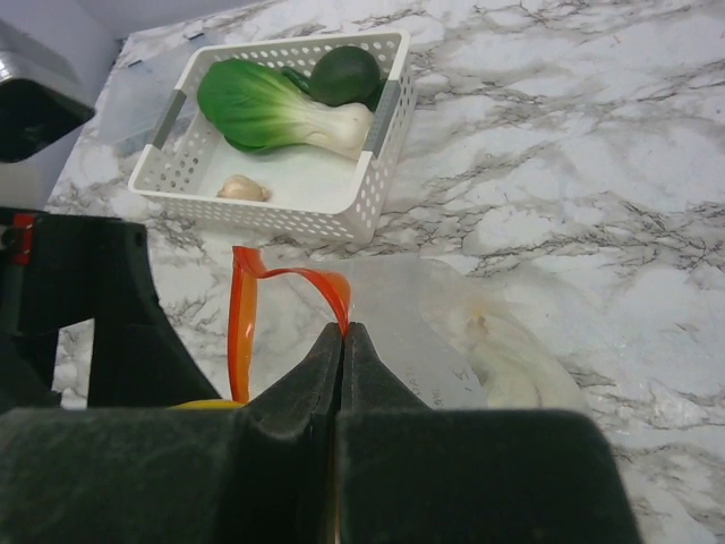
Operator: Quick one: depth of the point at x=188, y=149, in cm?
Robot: Roughly 55.8 cm.
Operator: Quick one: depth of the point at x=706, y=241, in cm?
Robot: Roughly 34.4 cm.
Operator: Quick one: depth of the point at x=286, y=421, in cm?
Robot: Roughly 7.2 cm.
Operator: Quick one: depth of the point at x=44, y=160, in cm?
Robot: Roughly 73.9 cm.
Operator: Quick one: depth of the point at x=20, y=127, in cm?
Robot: Roughly 16.1 cm.
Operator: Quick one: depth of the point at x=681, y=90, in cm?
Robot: Roughly 39.6 cm.
